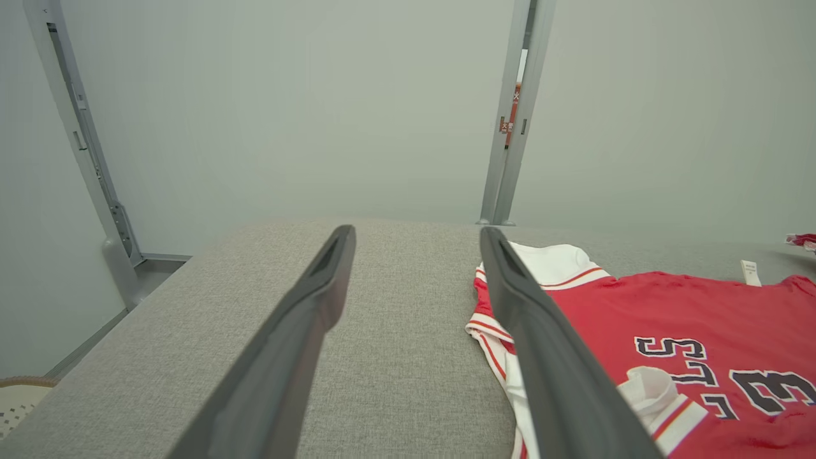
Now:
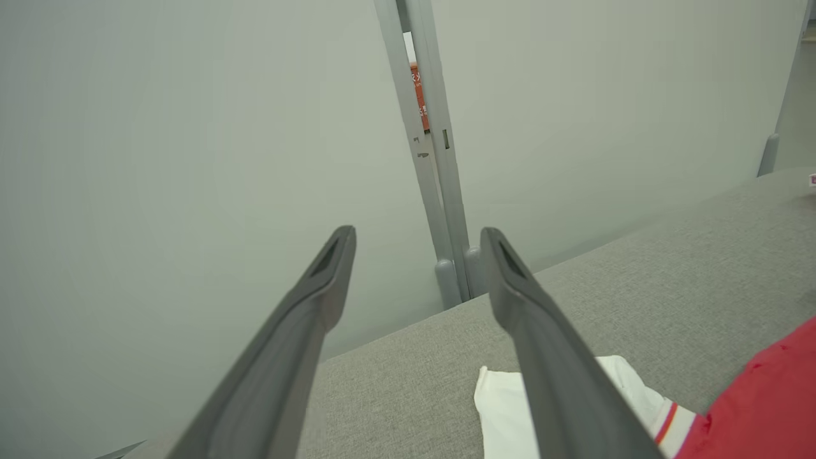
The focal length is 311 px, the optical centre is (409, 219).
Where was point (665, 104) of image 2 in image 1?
[713, 167]
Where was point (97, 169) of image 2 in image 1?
[293, 62]
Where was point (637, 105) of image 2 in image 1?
[687, 158]
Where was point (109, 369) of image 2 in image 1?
[229, 200]
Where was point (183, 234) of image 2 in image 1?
[322, 125]
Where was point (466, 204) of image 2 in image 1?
[519, 184]
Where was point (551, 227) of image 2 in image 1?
[579, 231]
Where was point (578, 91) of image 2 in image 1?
[639, 128]
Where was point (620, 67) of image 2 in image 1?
[681, 122]
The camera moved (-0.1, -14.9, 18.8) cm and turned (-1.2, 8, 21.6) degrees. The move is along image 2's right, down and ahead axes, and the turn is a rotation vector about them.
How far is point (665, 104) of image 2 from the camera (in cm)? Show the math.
Match in image 1: (713, 167)
Lens distortion: too large to triangulate
Depth by eye ≈ 64.5 cm
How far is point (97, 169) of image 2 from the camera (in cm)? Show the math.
Match in image 1: (293, 62)
Lens distortion: too large to triangulate
Depth by eye ≈ 42.6 cm
